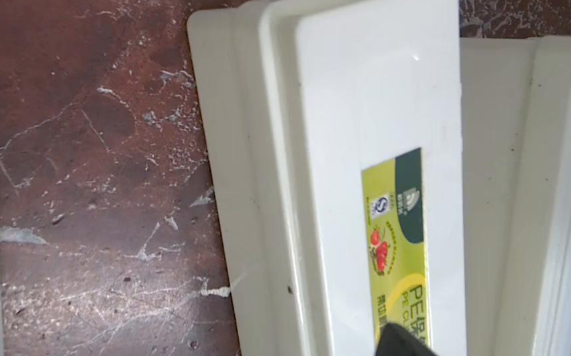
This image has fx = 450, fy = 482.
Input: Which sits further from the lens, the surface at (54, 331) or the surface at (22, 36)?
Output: The surface at (54, 331).
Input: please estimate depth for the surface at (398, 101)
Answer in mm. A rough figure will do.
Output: 183 mm.
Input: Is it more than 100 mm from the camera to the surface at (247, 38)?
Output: Yes.
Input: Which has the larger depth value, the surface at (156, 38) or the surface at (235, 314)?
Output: The surface at (235, 314).
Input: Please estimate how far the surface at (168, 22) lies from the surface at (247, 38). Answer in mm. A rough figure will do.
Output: 71 mm.
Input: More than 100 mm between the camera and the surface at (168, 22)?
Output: Yes.
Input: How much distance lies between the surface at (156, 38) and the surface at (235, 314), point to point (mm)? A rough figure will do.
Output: 160 mm.
